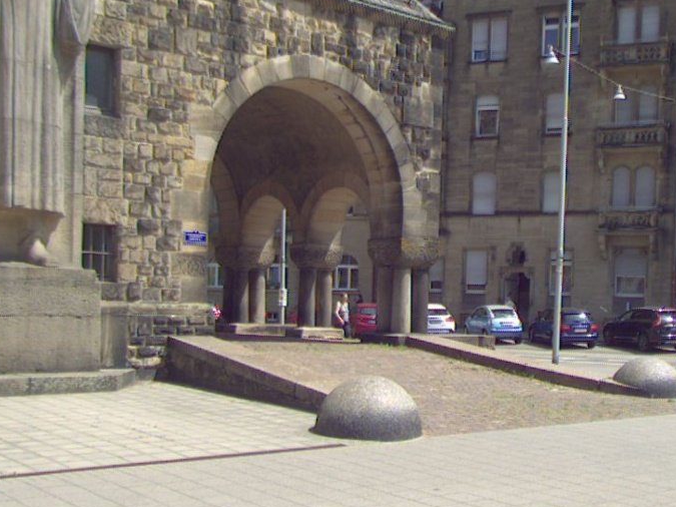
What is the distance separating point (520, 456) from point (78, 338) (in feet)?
25.0

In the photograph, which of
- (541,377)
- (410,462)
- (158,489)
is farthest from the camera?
(541,377)

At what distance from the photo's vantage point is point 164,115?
1661 cm

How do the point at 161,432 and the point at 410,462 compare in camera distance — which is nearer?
the point at 410,462

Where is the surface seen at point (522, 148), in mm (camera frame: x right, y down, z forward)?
(8761, -4707, 47218)

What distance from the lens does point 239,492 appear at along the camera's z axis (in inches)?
309

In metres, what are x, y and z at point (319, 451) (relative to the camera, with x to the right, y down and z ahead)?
(-0.18, 1.93, 9.97)

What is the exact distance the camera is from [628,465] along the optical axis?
9.57 meters

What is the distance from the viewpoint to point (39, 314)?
47.8 feet

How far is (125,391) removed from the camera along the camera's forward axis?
47.0 ft

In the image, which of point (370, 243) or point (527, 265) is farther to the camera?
point (527, 265)

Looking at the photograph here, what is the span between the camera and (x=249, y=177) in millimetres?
24170

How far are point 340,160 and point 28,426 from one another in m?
11.6

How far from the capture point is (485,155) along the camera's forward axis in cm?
4802

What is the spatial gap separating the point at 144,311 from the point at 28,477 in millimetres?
8041

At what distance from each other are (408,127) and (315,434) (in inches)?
389

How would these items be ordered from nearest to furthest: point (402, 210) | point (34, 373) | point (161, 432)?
point (161, 432)
point (34, 373)
point (402, 210)

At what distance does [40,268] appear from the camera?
14618 mm

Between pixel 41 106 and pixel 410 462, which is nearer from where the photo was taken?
pixel 410 462

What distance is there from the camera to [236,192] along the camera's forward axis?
24.5 metres

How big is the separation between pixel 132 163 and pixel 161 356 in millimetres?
3007

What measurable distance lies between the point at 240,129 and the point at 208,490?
15.9 m

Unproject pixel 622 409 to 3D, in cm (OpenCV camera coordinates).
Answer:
(416, 219, 1426)
